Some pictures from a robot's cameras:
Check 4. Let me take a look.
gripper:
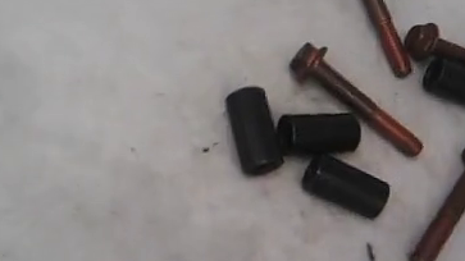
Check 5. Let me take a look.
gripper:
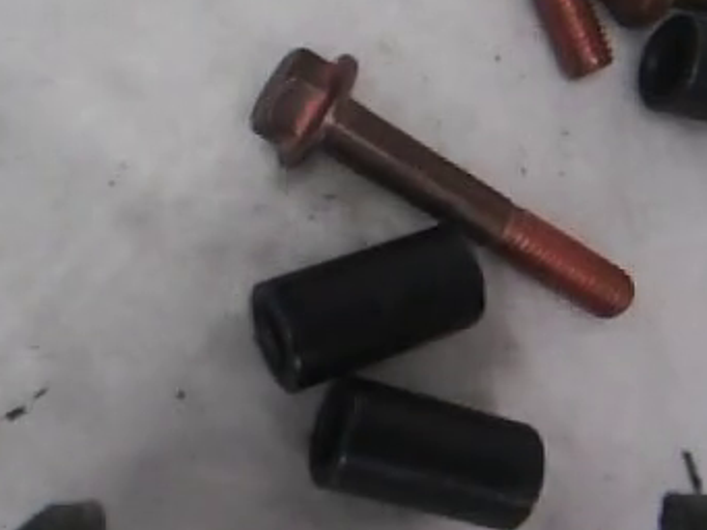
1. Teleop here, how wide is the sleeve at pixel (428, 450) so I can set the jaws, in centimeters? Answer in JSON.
{"estimate_cm": 1.7}
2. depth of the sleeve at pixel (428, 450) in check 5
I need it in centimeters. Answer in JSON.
{"estimate_cm": 15.3}
